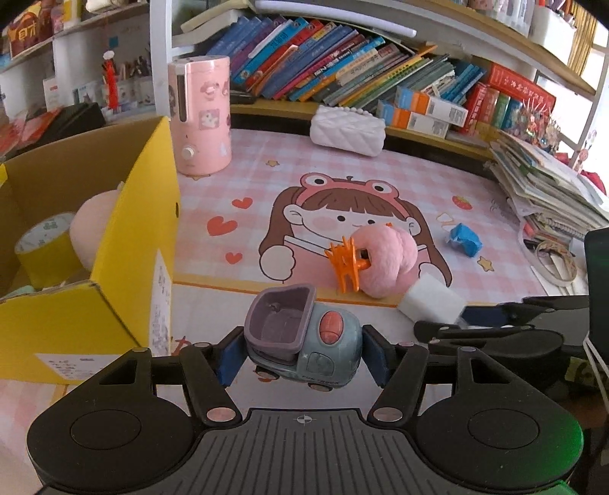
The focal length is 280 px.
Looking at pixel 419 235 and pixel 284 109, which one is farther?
pixel 284 109

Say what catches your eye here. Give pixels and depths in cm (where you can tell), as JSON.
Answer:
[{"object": "pale plush", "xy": [95, 225], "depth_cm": 17.9}, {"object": "yellow cardboard box", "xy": [114, 244], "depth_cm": 11.7}, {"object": "pink canister", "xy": [202, 118], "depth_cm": 30.4}, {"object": "small grey-blue toy truck", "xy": [305, 343], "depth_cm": 11.8}, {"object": "tape roll", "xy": [44, 251]}]

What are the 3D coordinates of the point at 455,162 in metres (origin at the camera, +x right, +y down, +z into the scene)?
(0.314, -0.213, 0.514)

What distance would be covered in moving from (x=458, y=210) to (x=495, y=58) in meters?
0.549

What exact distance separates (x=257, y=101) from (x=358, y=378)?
543mm

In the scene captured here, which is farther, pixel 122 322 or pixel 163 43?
pixel 163 43

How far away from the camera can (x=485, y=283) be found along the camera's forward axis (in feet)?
0.925

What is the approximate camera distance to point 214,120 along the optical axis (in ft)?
1.033

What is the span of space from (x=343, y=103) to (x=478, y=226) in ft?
1.179

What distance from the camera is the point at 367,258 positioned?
23.4cm

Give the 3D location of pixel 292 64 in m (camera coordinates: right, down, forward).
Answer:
(-0.027, -0.396, 0.467)

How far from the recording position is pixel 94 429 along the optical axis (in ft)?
0.145

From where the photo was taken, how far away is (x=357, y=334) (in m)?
0.124

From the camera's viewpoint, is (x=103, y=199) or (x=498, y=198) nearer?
(x=103, y=199)

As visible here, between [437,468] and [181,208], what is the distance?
1.115 feet

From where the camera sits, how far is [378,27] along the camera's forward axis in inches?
15.26

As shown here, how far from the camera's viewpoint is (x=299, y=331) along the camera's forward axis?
0.119 m

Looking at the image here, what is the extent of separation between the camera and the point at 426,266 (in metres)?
0.290
